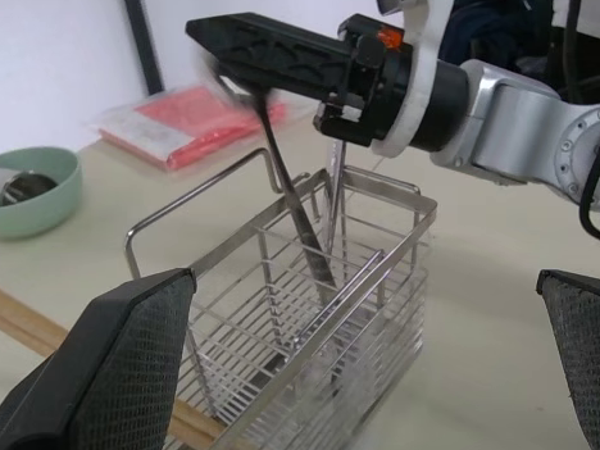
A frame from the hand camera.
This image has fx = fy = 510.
- i need the depth for the surface at x=535, y=157
[inches] Use a full sentence.
- In camera coordinates, the surface at x=535, y=157 has a depth of 9.6 inches.
- What's the camera's distance to the surface at x=369, y=263 in inches? Use a full sentence.
- The distance between the lens and the surface at x=369, y=263 is 9.1 inches.
- Can you tell if the surface at x=377, y=358 is closer to the camera than the surface at x=598, y=283? (Y/N)
- N
- What's the distance to the surface at x=580, y=398 from the camera position in inches? Use a full sentence.
- The distance from the camera to the surface at x=580, y=398 comes out to 3.4 inches.
- Could you estimate how far the surface at x=454, y=82 is from the camera in inches? Use a full sentence.
- In this image, the depth of the surface at x=454, y=82 is roughly 9.5 inches.
